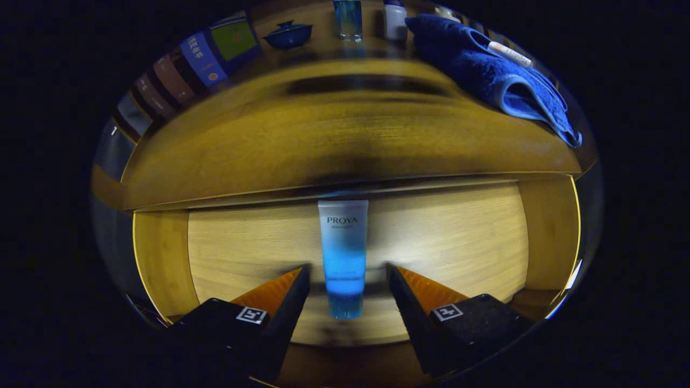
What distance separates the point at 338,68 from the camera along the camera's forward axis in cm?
12.3

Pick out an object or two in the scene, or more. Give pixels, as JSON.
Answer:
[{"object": "tube", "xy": [343, 253]}, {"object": "lidded bowl", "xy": [288, 33]}, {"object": "countertop", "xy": [323, 140]}, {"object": "blue towel", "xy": [485, 69]}, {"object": "bottle", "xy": [395, 20]}, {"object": "glass", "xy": [347, 19]}]
